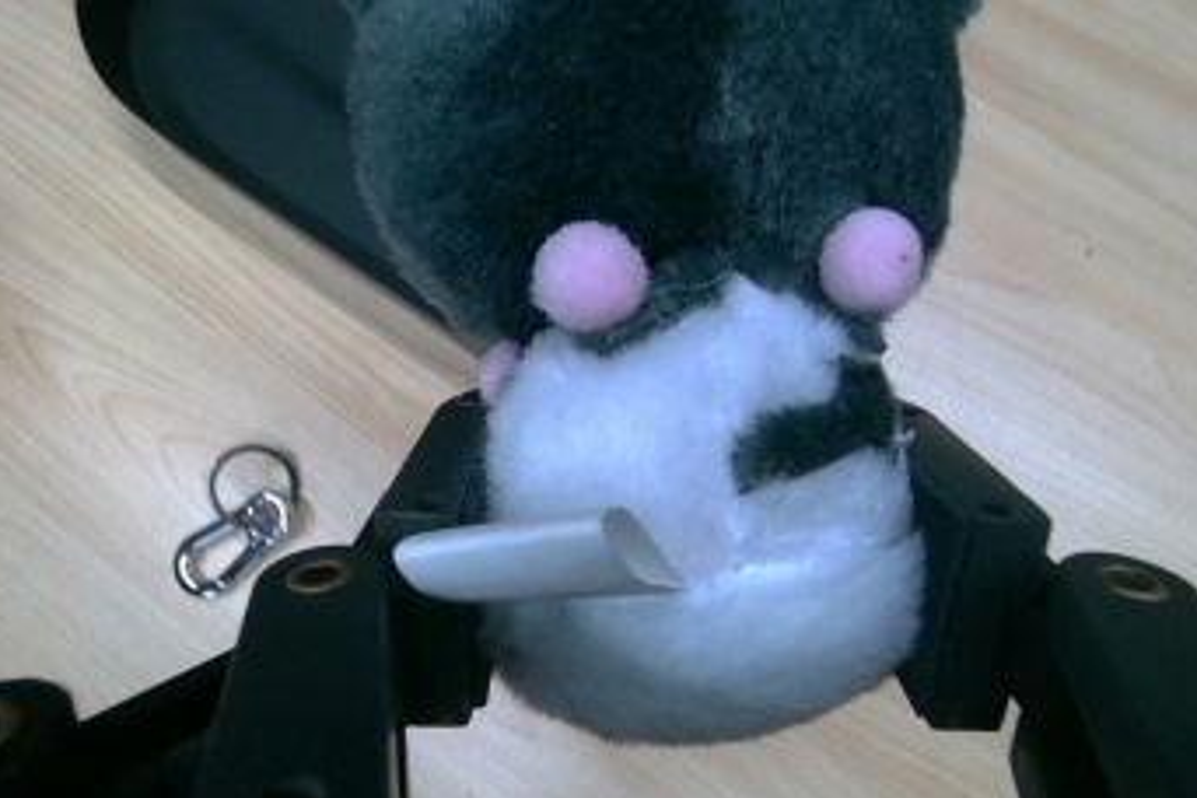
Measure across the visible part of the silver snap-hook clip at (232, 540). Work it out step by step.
Real size ≈ 5.5 cm
Edge pixels: (208, 597), (272, 449)
Apparent size = √((272 - 208)² + (597 - 449)²) = 161 px
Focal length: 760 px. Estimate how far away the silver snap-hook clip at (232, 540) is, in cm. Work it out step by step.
Distance = focal length · real size / apparent size = 760 · 5.5 / 161 = 26.0 cm
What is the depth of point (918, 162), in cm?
6.4
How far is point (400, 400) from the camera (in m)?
0.28
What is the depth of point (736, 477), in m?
0.06
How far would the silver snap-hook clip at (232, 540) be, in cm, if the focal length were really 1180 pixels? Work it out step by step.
Distance = focal length · real size / apparent size = 1180 · 5.5 / 161 = 40.3 cm
